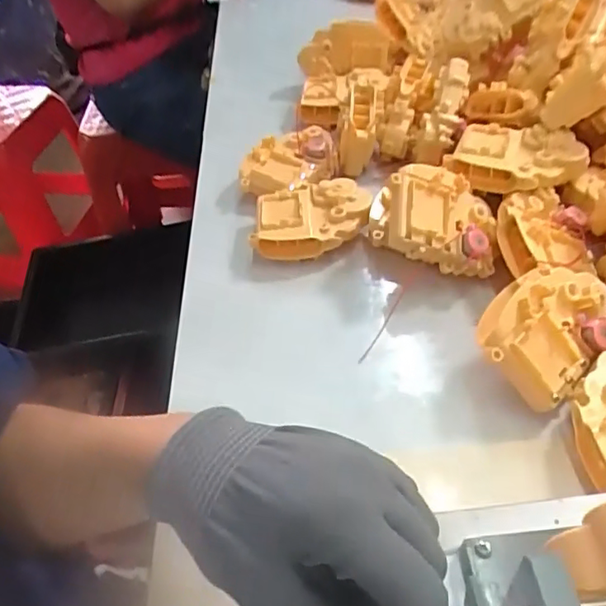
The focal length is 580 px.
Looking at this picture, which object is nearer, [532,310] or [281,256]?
[532,310]

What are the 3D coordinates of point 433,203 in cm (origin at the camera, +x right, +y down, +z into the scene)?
(9.4, -7.2, 41.8)

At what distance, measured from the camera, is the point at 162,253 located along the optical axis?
119.6cm

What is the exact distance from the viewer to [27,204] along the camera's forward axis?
1.30m

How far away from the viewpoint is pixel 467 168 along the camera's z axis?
0.46m

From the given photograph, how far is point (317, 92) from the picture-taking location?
584mm

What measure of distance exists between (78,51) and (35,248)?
0.46 metres

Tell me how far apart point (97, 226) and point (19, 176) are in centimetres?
19.6

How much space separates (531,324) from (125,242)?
1.03 meters

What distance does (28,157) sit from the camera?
1.34 m

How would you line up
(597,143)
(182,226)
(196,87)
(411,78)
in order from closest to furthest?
(597,143) < (411,78) < (196,87) < (182,226)

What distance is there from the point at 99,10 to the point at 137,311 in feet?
2.02

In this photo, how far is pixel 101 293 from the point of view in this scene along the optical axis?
52.12 inches

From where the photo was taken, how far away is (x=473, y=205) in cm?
43.7

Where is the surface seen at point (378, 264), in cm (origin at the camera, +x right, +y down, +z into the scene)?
(6.2, -3.2, 47.7)

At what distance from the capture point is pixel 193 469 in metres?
0.23

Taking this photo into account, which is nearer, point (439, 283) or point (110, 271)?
point (439, 283)

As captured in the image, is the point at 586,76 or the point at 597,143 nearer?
the point at 586,76

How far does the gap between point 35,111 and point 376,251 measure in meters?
1.23

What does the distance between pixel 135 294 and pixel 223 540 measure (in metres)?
1.13

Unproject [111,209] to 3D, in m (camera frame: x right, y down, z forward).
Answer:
(-0.427, -0.209, 1.296)

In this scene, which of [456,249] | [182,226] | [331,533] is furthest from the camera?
[182,226]

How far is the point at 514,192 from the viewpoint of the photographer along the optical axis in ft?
1.45
